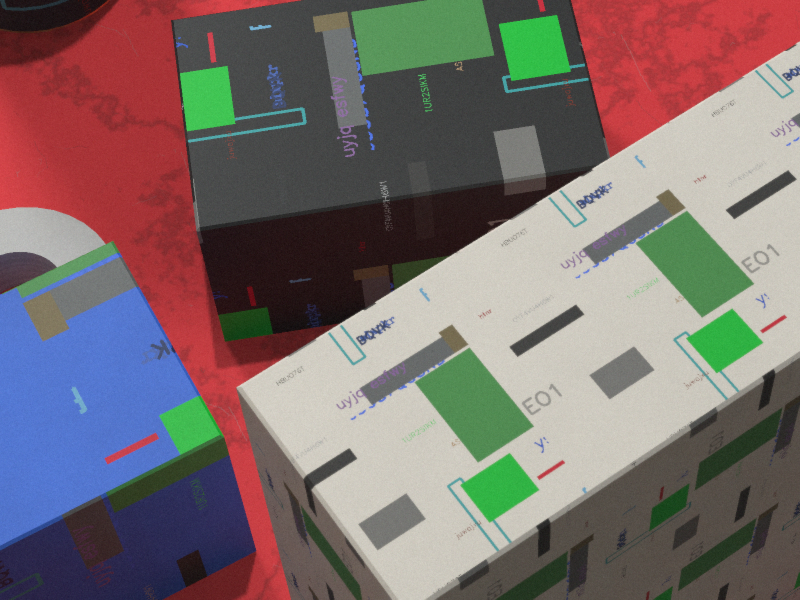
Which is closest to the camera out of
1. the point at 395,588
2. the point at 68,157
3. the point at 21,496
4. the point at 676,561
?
the point at 395,588

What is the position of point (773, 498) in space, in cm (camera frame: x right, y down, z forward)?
(8.4, 4.4, 45.7)

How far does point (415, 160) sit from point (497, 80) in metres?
0.04

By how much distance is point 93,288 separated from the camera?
556 mm

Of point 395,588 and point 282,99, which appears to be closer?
point 395,588

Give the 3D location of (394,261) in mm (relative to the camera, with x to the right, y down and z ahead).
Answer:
(-2, -11, 606)

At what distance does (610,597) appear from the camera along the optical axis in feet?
1.44

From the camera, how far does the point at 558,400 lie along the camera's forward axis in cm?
39.5

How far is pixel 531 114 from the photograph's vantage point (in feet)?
1.94

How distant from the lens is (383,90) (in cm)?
59.7

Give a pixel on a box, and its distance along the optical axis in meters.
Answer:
[370, 143], 0.588 meters

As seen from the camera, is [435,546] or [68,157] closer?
[435,546]

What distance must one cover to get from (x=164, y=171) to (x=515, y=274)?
0.28 m

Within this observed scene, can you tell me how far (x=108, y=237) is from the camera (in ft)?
2.15

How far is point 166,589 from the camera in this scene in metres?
0.58

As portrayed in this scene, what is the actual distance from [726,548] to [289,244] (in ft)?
0.59

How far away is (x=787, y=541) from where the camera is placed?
0.49 metres

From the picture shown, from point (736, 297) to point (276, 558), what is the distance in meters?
0.23
